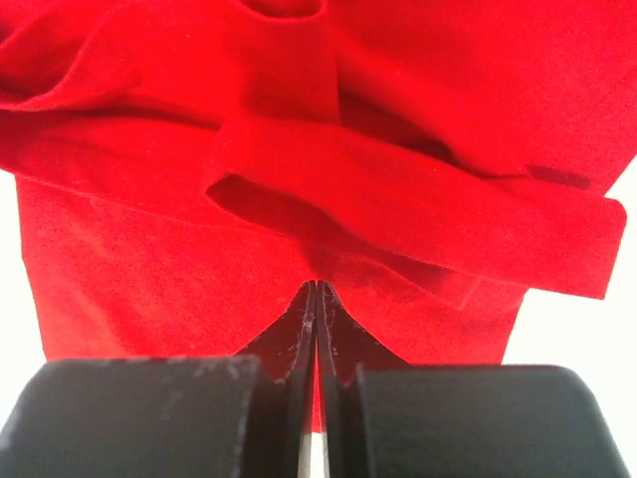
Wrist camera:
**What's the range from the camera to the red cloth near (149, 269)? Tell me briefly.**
Depth: 6.8 inches.

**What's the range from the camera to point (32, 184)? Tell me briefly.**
Depth: 6.3 inches.

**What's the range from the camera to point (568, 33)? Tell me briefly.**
Depth: 4.5 inches.

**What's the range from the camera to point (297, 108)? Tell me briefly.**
Depth: 5.0 inches.

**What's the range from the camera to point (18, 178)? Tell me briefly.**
Depth: 6.2 inches.

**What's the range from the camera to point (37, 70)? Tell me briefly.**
Depth: 5.2 inches.

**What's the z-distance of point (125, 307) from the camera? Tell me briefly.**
7.1 inches.

